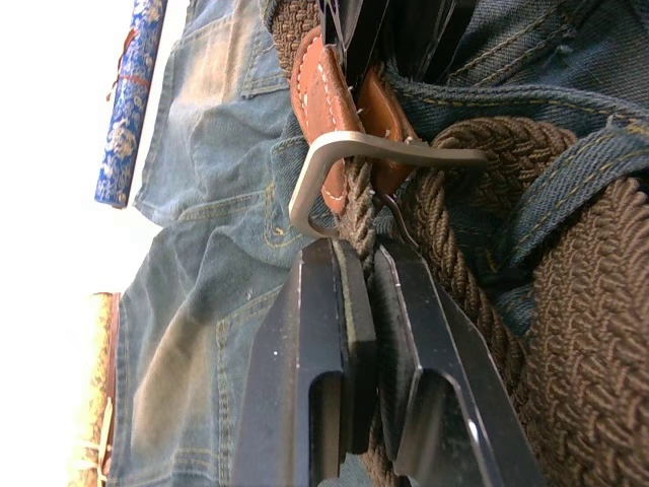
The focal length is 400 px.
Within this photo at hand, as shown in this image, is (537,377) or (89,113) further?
(89,113)

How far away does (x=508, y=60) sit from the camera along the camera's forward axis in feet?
0.39

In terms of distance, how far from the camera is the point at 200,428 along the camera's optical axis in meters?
0.27

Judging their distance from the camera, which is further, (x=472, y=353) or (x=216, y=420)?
(x=216, y=420)

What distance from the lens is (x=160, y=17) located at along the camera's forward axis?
1.927ft

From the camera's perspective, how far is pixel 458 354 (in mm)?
60

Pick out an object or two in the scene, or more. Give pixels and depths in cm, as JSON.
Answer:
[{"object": "braided belt", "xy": [568, 355], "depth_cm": 7.5}, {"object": "buckle", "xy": [350, 167], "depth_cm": 9.3}]

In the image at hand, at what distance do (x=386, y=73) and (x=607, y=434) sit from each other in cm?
9.3

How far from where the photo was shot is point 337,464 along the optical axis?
0.210 ft

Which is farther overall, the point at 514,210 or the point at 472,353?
the point at 514,210

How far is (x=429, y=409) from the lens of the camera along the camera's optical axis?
0.198ft

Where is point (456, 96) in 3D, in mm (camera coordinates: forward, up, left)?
(106, 39, -36)

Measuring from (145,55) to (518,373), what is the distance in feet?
2.15

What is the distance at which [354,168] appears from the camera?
0.09 m

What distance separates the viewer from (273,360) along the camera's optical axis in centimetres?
6.1

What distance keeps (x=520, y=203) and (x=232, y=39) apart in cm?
31.8

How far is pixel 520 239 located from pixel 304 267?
5.4cm

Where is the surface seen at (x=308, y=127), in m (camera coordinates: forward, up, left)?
(0.122, 0.035, 0.005)
